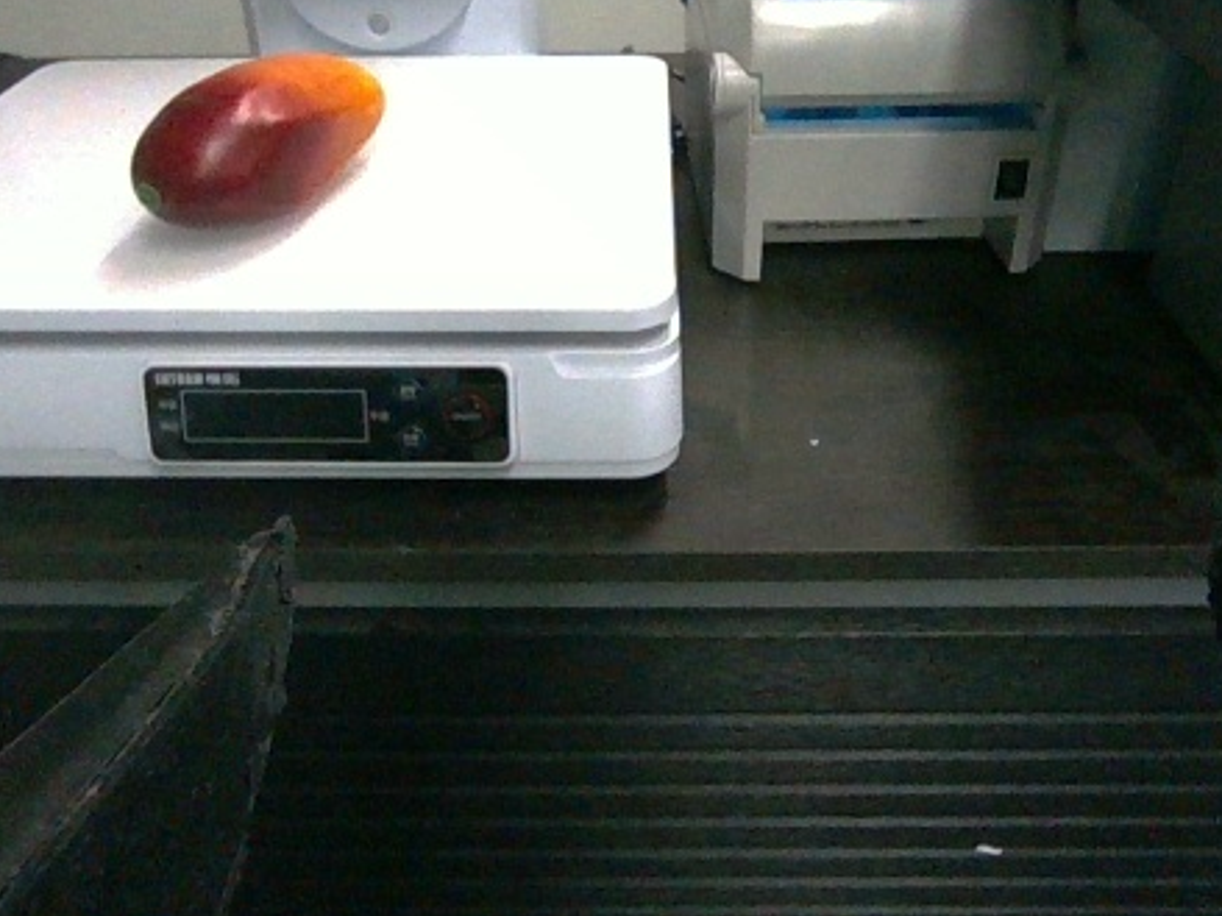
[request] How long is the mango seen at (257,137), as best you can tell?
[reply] about 4.0in
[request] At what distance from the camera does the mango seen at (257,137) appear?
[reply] about 16.5in
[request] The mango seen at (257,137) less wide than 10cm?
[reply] yes
